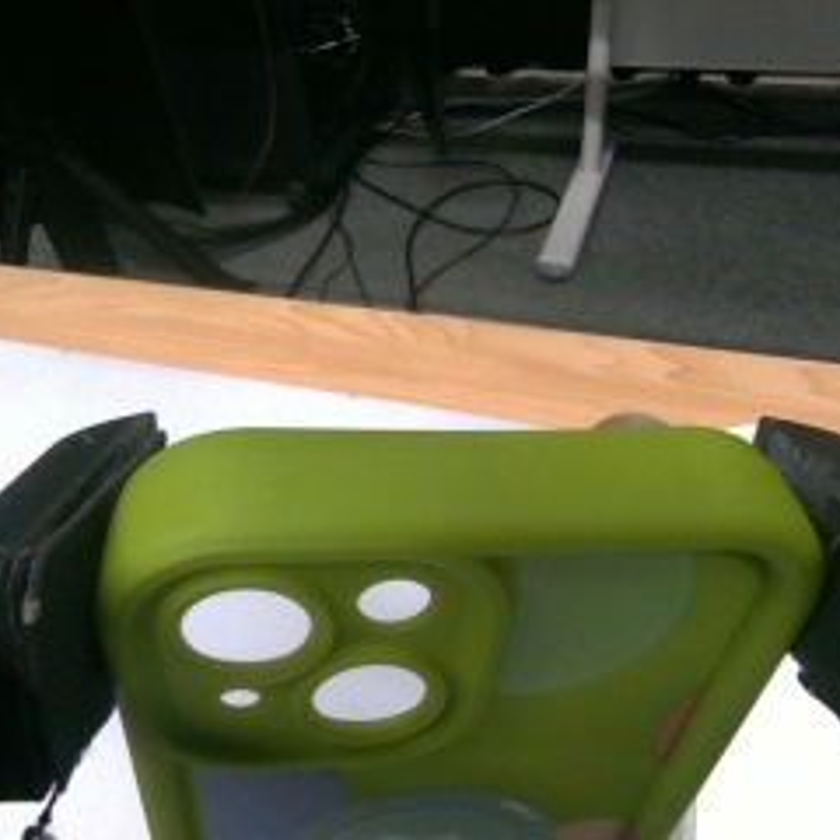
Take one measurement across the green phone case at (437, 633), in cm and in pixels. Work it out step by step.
Actual span ≈ 7.1 cm
Edges: (103, 633), (796, 633)
Apparent span = 796 - 103 = 693 px
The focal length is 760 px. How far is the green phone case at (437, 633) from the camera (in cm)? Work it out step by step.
Distance = focal length · actual span / apparent span = 760 · 7.1 / 693 = 7.8 cm
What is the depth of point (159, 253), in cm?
165.2
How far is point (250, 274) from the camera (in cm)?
162.4
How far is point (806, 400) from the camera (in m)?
0.406
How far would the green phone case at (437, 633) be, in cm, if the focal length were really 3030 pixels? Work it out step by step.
Distance = focal length · actual span / apparent span = 3030 · 7.1 / 693 = 31.0 cm
